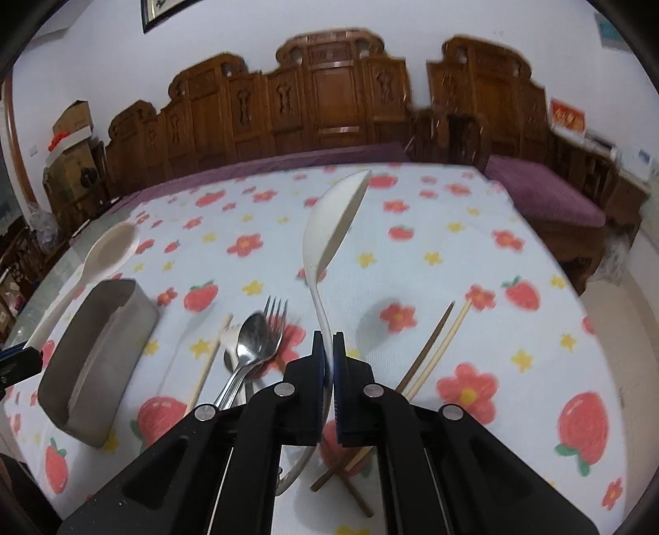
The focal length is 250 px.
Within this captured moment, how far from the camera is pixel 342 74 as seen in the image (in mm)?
905

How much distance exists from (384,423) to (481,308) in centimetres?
21.2

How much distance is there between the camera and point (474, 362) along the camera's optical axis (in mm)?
183

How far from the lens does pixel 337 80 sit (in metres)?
0.926

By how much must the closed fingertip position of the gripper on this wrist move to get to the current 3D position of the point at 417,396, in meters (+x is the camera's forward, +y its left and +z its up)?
(0.043, -0.068, -0.056)

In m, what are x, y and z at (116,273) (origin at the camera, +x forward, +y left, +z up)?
(0.367, 0.411, 0.008)

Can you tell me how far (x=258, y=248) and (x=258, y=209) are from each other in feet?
0.434

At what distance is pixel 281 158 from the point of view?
1088mm

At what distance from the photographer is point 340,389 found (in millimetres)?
82

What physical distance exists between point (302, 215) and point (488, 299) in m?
0.296

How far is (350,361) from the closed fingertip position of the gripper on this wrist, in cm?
3.3

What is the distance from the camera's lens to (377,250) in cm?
31.0

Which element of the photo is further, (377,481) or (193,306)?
(193,306)

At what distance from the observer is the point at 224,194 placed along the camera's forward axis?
0.533m

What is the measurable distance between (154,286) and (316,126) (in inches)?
41.65

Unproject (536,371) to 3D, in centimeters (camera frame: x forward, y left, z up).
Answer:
(15.9, -18.8, -8.5)

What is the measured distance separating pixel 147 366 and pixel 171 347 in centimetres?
3.8

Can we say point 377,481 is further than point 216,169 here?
No

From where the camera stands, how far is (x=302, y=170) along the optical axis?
22.45 inches

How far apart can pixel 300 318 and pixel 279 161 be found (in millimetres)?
997

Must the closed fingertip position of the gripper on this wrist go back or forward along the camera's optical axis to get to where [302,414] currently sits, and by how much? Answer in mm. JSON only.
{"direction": "back", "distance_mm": 59}

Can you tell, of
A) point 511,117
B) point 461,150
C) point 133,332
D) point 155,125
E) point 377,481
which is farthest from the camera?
point 155,125

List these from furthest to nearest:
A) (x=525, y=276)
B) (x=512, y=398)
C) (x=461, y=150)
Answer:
(x=461, y=150), (x=525, y=276), (x=512, y=398)

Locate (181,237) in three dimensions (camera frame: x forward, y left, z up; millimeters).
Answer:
(414, 275, 75)

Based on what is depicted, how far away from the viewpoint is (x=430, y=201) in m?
0.393

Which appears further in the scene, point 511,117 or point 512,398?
point 511,117

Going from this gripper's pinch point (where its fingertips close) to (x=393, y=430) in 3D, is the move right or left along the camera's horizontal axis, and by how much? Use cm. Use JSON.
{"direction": "right", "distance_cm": 1.7}
